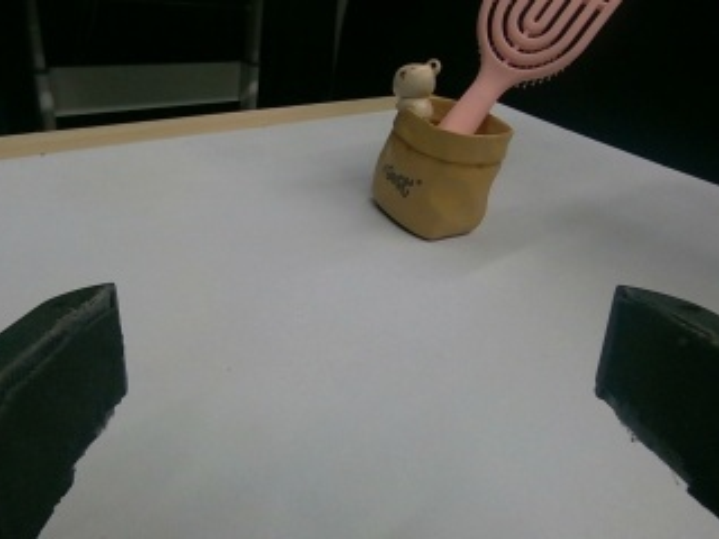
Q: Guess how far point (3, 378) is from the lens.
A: about 5.5 centimetres
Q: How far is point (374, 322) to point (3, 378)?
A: about 21.4 centimetres
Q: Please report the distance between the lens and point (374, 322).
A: about 26.2 centimetres
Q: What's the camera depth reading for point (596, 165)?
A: about 55.3 centimetres
